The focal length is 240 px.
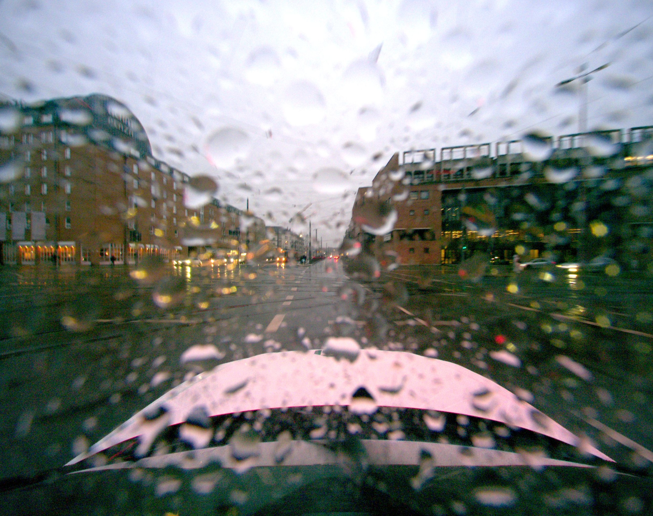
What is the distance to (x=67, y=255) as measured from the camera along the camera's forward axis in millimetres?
39513

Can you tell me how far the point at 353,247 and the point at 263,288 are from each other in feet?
153

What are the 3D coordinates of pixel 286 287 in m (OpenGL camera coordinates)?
(-2.36, -1.58, -12.80)

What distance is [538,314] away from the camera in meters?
6.52

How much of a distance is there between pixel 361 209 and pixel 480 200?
35402mm

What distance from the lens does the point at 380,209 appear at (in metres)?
55.2

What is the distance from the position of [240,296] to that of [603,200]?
76.3ft

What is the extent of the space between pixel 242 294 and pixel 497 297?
9.88 m

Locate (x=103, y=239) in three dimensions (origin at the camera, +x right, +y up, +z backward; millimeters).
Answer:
(-37261, 2705, -40067)

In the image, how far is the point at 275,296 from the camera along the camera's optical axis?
9.57m

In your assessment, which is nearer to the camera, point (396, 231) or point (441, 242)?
point (441, 242)

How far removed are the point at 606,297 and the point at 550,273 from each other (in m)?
13.4

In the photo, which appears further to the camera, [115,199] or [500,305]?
[115,199]

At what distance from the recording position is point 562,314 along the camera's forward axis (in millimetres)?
6516

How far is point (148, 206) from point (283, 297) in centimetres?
5436

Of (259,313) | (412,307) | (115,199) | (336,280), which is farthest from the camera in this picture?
(115,199)

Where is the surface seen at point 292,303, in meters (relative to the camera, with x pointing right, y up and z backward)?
(-1.29, -1.56, -8.24)

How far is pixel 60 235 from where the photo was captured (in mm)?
39466

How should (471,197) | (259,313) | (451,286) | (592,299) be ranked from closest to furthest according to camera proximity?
(259,313), (592,299), (451,286), (471,197)

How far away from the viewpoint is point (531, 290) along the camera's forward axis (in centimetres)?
1090

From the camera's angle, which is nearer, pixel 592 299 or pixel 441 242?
pixel 592 299

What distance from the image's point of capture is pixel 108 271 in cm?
4122

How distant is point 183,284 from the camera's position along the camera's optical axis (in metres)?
13.8
